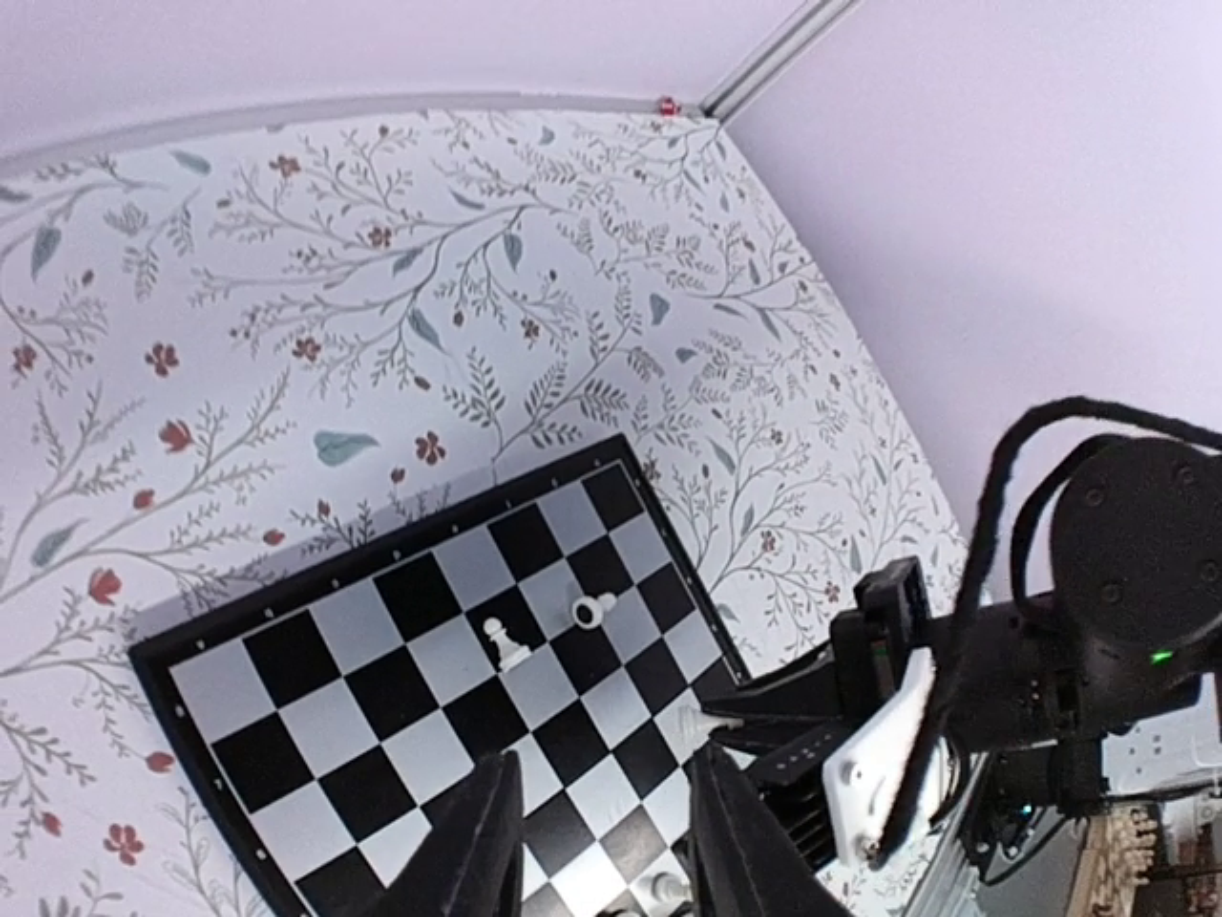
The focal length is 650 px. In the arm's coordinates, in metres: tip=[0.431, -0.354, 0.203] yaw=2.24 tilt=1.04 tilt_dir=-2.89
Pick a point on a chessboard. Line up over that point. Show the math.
Chessboard: at (325, 705)
Spot straight below the gripper: (346, 749)
Error right in the image ≈ -0.010 m
Error up in the image ≈ 0.016 m
Image right, in the arm's axes = (cos(yaw), sin(yaw)) = (cos(2.24), sin(2.24)) = (-0.620, 0.784)
Image up, in the arm's axes = (-sin(yaw), cos(yaw)) = (-0.784, -0.620)
Move = error right * image right + error up * image up = -0.010 * (-0.620, 0.784) + 0.016 * (-0.784, -0.620) = (-0.006, -0.018) m
Goal = tip + move = (0.431, -0.354) + (-0.006, -0.018) = (0.425, -0.372) m
Distance to move = sqrt((-0.006)^2 + (-0.018)^2) = 0.019 m
Lined up before the move (within 0.02 m)? 0.019 < 0.02, so yes
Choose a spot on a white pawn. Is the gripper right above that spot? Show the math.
White pawn: at (510, 654)
Spot straight below the gripper: (346, 749)
Error right in the image ≈ 0.068 m
Error up in the image ≈ 0.047 m
Image right, in the arm's axes = (cos(yaw), sin(yaw)) = (cos(2.24), sin(2.24)) = (-0.620, 0.784)
Image up, in the arm's axes = (-sin(yaw), cos(yaw)) = (-0.784, -0.620)
Move = error right * image right + error up * image up = 0.068 * (-0.620, 0.784) + 0.047 * (-0.784, -0.620) = (-0.079, 0.024) m
Goal = tip + move = (0.431, -0.354) + (-0.079, 0.024) = (0.352, -0.330) m
Distance to move = sqrt((-0.079)^2 + 0.024^2) = 0.083 m
Lined up (within 0.02 m)? 0.083 >= 0.02, so no
